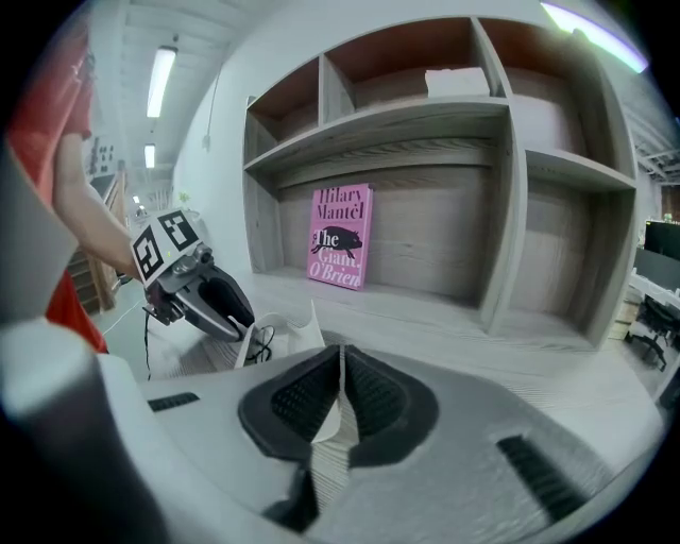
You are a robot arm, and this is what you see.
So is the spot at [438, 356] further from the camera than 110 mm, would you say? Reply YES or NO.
YES
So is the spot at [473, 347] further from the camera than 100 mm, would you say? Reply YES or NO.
YES
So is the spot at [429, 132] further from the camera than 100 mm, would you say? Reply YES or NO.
YES
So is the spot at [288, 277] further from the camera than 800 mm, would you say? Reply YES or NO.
NO
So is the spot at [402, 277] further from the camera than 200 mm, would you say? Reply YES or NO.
YES
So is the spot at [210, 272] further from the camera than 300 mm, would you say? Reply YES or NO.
NO
